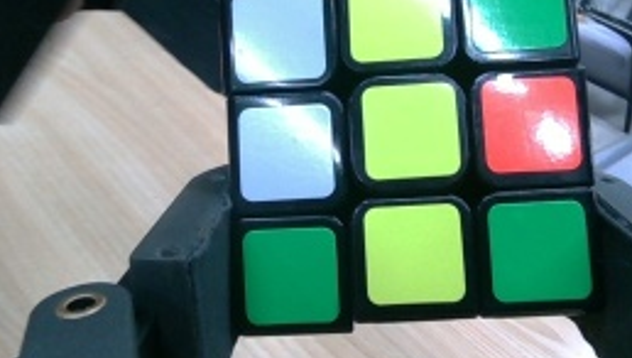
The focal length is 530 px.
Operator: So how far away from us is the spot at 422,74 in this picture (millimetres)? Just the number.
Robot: 83
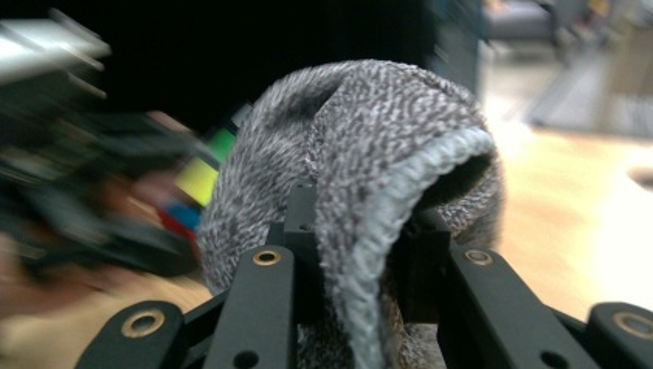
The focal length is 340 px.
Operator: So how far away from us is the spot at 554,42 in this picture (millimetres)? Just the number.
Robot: 2655
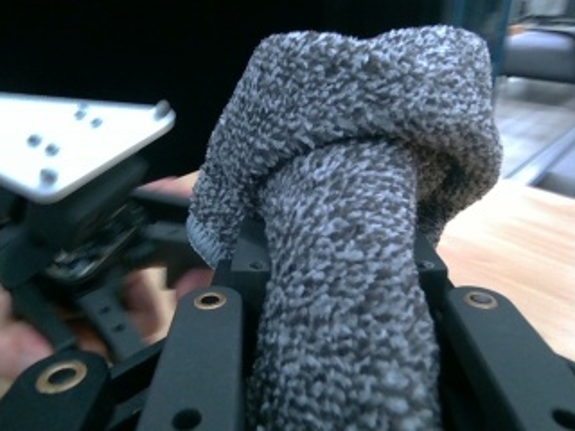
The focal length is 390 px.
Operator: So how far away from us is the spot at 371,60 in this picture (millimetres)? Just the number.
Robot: 80
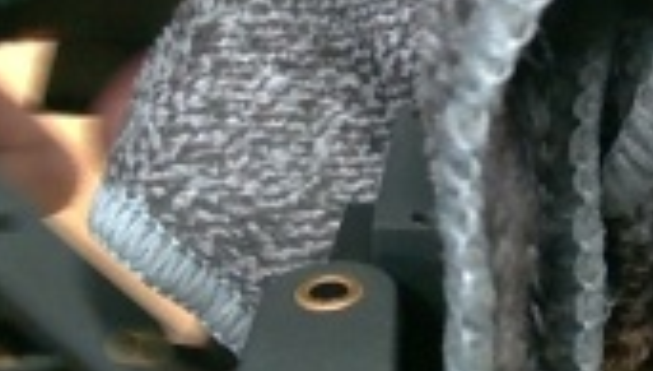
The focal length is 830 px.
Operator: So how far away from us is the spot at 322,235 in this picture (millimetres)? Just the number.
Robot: 97
